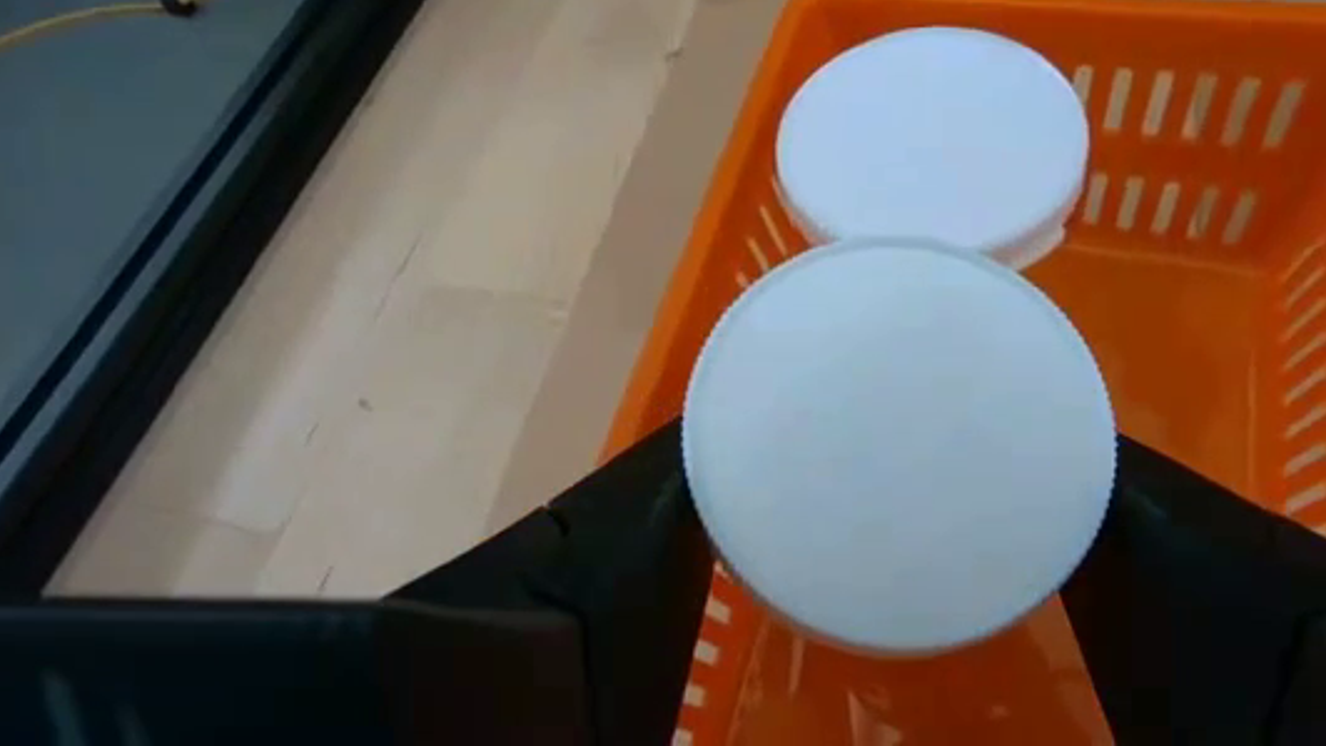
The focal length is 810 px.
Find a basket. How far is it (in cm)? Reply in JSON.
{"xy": [1279, 275], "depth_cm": 16.4}
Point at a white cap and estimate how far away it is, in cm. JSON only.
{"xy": [903, 430], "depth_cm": 8.4}
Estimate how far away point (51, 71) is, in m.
1.752
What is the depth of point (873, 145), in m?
0.126
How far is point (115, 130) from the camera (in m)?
1.603
